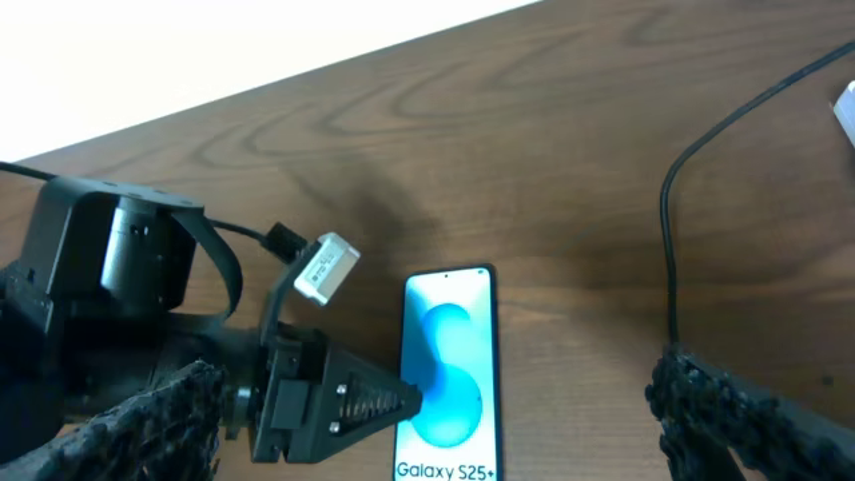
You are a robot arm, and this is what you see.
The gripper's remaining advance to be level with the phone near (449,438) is 14cm.
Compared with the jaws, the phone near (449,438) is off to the right.
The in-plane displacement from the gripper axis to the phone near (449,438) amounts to 2cm right and 18cm down.
